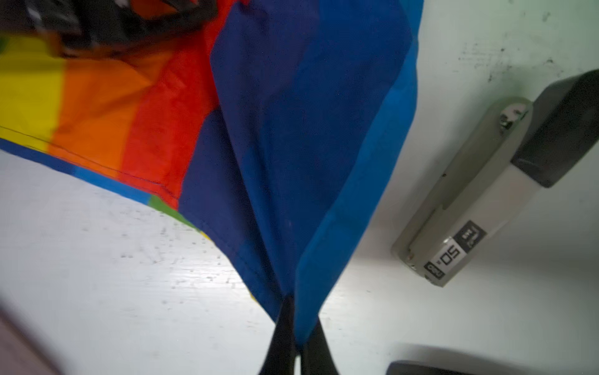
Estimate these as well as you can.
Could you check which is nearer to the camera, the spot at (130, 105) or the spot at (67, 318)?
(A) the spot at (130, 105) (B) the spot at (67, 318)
A
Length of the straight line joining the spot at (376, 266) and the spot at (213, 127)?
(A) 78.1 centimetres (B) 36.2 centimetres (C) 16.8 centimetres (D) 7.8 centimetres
C
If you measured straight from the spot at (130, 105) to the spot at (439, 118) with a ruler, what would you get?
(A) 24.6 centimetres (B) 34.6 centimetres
A
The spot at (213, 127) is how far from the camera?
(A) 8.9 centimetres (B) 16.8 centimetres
B
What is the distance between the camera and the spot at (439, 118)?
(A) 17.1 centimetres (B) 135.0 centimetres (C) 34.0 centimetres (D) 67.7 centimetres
A
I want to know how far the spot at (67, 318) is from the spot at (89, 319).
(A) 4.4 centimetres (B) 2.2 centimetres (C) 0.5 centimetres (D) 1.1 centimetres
B
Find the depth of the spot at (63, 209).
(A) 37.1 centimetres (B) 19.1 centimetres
B
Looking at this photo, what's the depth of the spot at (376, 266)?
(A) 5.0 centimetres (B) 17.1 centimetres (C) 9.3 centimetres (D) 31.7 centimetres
B
